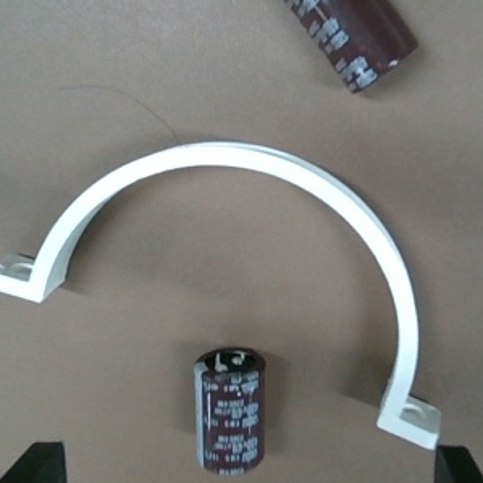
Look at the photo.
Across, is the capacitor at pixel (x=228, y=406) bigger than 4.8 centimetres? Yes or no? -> No.
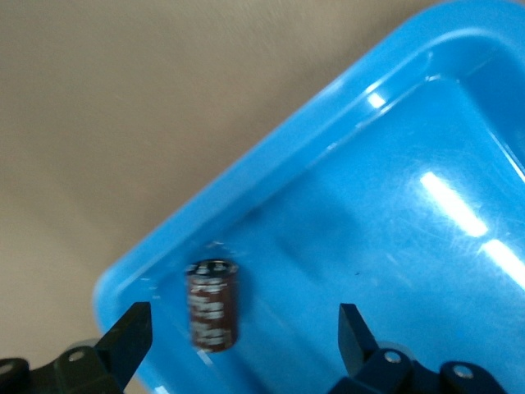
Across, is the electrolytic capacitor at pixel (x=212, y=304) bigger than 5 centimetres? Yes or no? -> No.
